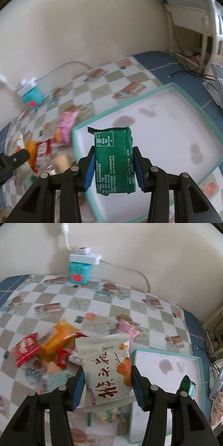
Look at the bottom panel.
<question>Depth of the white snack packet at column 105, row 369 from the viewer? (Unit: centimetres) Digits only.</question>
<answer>11</answer>
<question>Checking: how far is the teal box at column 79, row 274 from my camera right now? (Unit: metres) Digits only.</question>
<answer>0.34</answer>
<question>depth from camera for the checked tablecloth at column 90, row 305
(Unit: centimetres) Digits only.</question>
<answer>33</answer>
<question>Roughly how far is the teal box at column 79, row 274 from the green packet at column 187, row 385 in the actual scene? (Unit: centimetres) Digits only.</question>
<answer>45</answer>
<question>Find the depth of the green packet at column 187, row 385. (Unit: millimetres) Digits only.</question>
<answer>134</answer>
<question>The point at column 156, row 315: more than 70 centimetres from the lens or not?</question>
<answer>no</answer>
